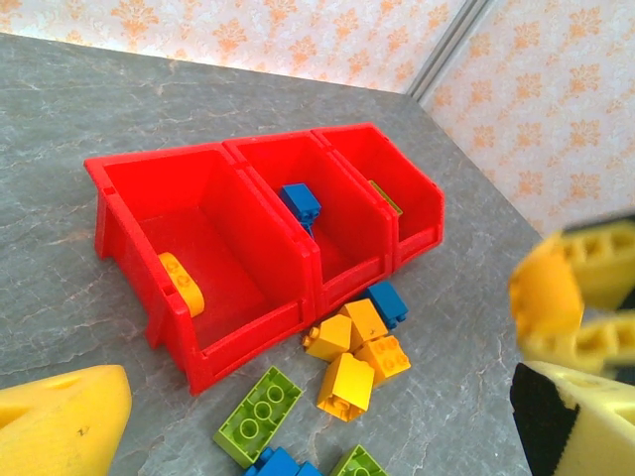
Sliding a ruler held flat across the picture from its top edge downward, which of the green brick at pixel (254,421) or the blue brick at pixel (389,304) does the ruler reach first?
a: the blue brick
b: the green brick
a: the blue brick
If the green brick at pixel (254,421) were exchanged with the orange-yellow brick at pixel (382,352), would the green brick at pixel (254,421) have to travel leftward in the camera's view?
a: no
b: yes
a: no
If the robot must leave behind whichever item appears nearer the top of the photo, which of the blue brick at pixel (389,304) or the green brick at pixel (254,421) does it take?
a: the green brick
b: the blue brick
a: the green brick
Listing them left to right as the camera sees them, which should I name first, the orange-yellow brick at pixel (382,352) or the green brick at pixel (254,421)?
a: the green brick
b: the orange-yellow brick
a: the green brick
